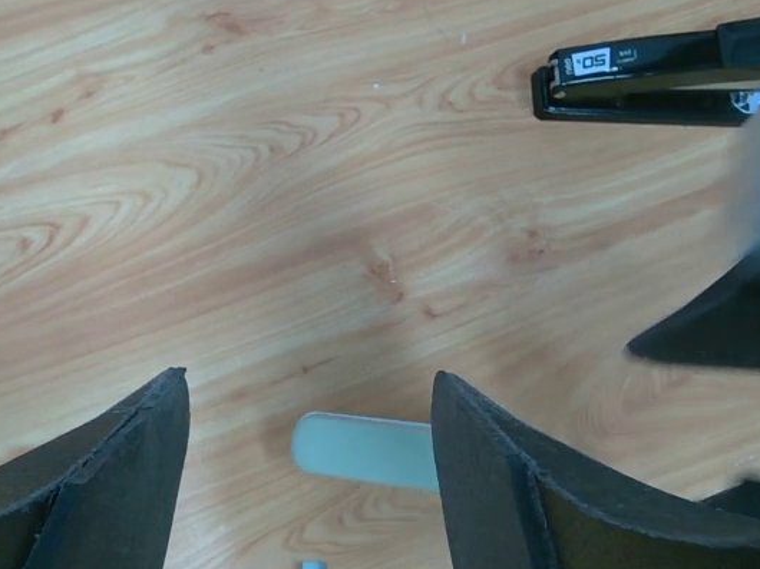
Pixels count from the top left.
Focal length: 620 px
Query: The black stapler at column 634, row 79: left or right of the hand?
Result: Right
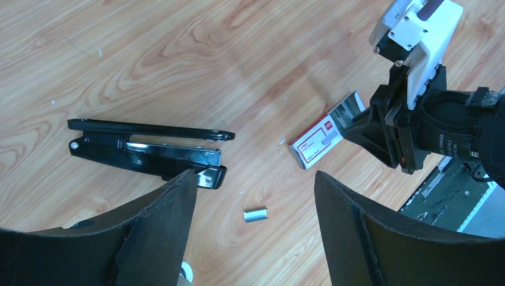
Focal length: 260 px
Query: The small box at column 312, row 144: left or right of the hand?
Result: Right
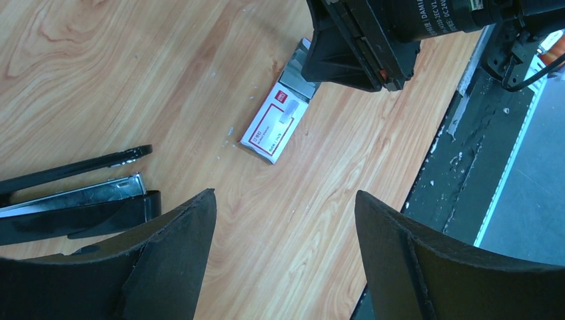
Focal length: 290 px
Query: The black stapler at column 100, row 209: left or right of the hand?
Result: Left
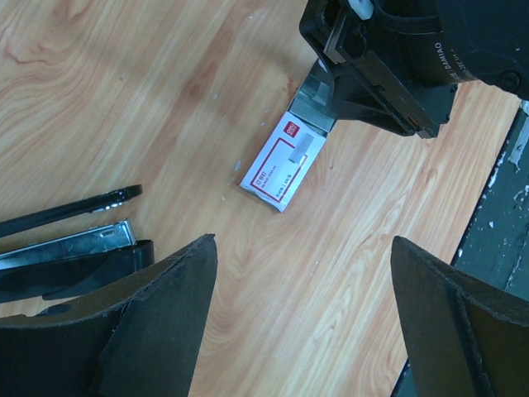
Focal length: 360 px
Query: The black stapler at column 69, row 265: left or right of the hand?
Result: Left
